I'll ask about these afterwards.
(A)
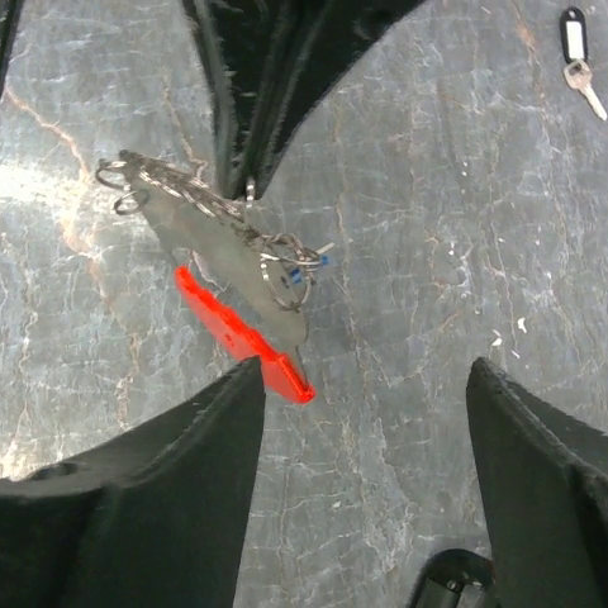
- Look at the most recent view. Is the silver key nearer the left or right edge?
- right
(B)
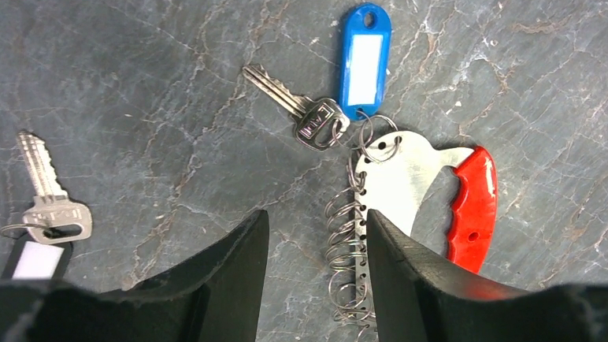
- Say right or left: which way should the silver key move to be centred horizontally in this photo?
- right
